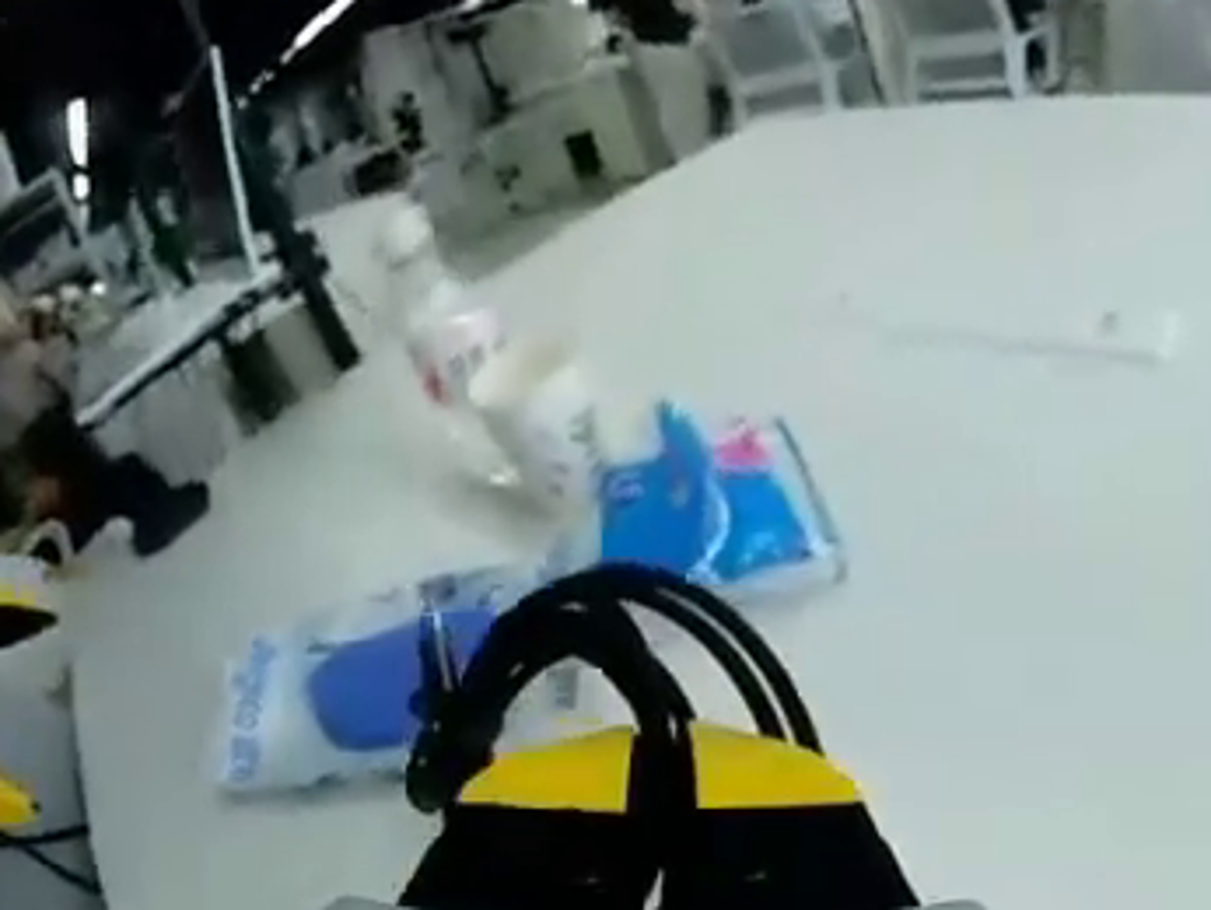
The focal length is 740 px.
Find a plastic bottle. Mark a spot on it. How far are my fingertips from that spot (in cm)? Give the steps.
Where the fingertips would meet: at (706, 695), depth ~ 12.8 cm
Plastic bottle: at (449, 330), depth ~ 41.7 cm
Ahead = object depth - fingertip depth = 41.7 - 12.8 = 28.9 cm
Right of the fingertips ~ -12.4 cm
Down from the fingertips ~ -9.1 cm
Total distance = sqrt(ahead**2 + right**2 + down**2) = sqrt(28.9**2 + (-12.4)**2 + (-9.1)**2) = 32.7 cm
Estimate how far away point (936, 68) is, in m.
2.430
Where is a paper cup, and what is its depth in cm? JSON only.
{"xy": [526, 397], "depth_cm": 37.5}
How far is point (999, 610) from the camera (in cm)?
25.6
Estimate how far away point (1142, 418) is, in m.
0.307
